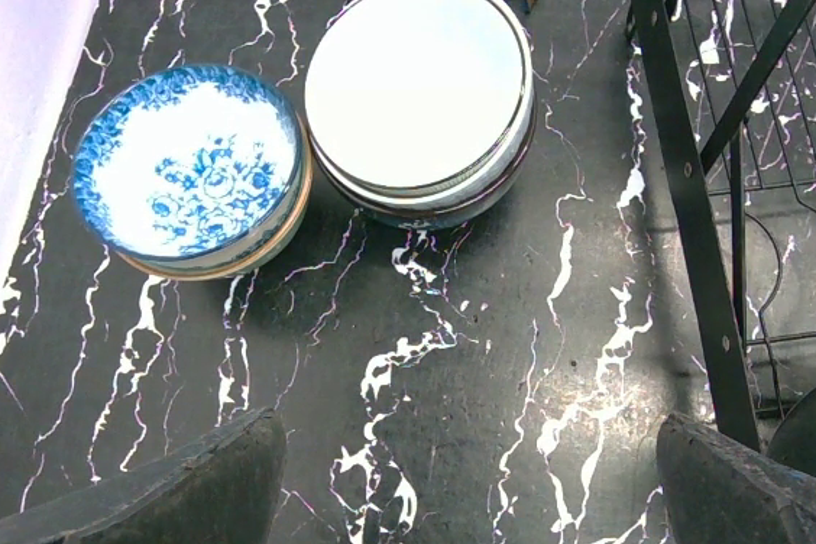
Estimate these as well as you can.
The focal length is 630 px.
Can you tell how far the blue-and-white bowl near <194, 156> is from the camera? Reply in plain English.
354 mm or so.
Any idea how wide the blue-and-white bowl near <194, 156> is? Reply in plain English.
120 mm
